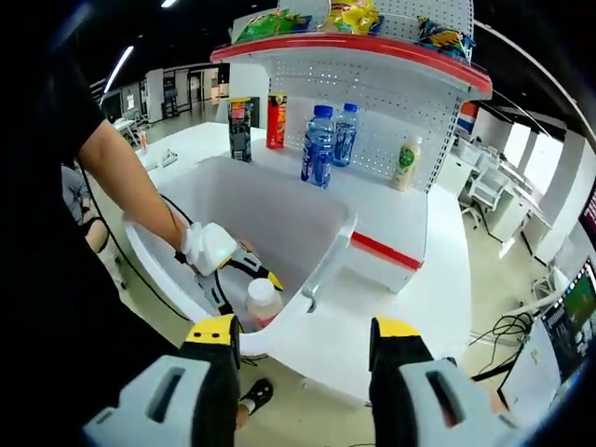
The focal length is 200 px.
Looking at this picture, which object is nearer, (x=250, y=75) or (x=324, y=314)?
(x=324, y=314)

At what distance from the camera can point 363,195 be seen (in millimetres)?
501

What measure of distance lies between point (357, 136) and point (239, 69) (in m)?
3.212

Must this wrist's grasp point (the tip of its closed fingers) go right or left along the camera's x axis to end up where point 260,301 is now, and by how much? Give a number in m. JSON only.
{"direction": "left", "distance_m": 0.077}

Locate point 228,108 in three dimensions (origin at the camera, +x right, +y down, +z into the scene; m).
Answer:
(-0.214, -0.318, 0.440)

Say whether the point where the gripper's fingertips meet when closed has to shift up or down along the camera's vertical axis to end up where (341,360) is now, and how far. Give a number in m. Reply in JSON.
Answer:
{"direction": "down", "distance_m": 0.231}

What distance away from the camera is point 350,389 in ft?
0.933

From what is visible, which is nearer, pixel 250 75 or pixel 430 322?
pixel 430 322

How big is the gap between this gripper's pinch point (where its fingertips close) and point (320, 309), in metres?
0.333

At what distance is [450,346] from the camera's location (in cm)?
33.4

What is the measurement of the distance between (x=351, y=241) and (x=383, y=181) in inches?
11.56

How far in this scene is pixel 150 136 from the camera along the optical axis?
3667 mm

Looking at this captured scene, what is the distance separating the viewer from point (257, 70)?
7.621 feet

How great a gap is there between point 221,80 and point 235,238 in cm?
389.6

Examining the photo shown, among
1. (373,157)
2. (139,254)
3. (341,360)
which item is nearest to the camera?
(139,254)

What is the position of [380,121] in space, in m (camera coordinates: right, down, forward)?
(0.239, -0.333, 0.542)

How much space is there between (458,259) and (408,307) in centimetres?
34.5

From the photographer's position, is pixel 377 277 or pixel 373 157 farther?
pixel 373 157

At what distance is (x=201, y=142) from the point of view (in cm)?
118.7

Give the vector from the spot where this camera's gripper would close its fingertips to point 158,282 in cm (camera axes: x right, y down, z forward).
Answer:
(-19.9, 1.9, 6.1)

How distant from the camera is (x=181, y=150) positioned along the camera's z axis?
1090 millimetres

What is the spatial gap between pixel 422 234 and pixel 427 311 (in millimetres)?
222

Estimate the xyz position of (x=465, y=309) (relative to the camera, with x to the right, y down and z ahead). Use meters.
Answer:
(0.488, 0.263, 0.414)

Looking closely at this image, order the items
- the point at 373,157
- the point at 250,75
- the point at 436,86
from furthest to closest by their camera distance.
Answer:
the point at 250,75 > the point at 373,157 > the point at 436,86

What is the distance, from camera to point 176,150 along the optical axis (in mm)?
1097

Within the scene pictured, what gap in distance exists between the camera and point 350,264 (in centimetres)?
47.8

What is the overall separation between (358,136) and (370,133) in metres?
0.042
